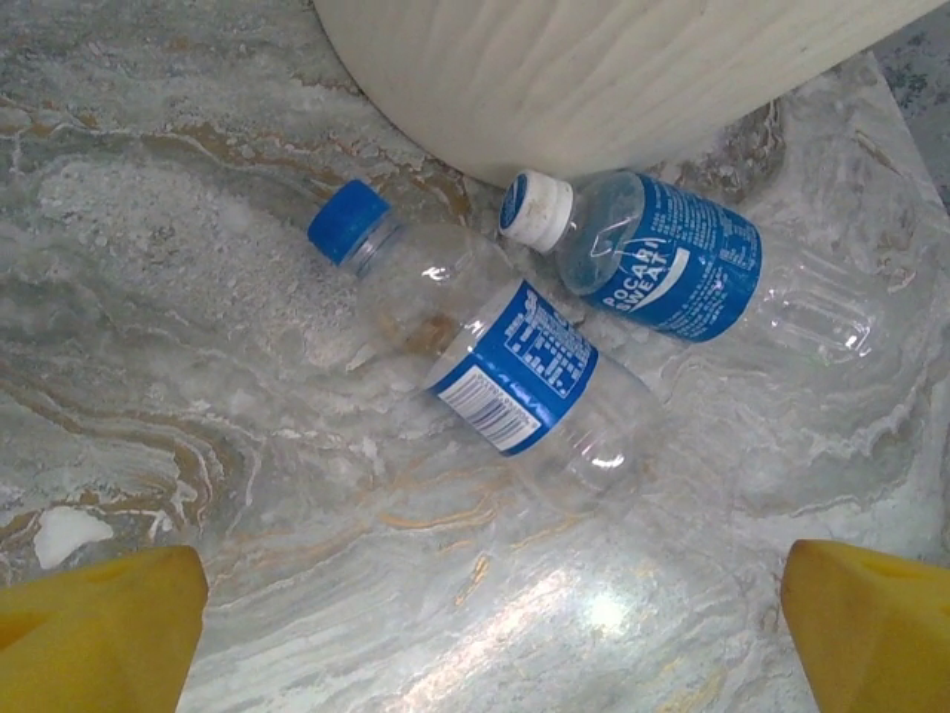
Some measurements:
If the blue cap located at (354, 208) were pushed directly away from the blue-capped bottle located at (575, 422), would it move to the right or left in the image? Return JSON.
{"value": "left"}

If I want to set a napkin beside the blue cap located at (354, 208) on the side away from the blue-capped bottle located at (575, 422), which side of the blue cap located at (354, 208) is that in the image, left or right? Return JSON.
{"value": "left"}

